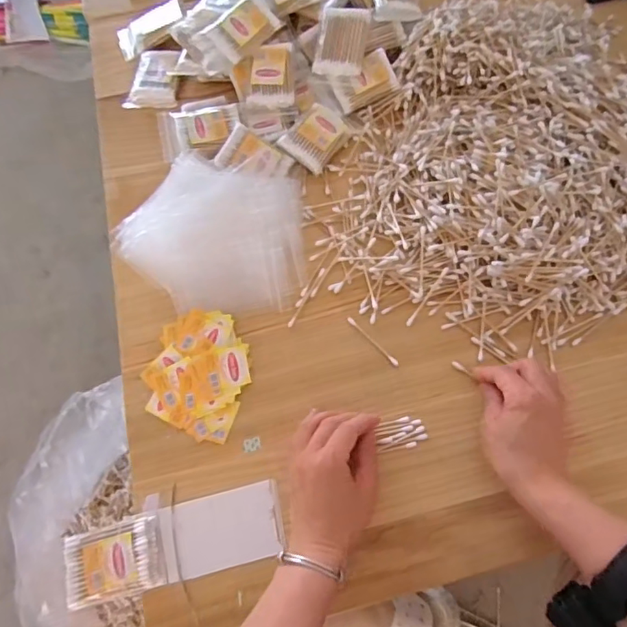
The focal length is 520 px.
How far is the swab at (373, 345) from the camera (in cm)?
52.6
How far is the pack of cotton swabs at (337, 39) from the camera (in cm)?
60.8
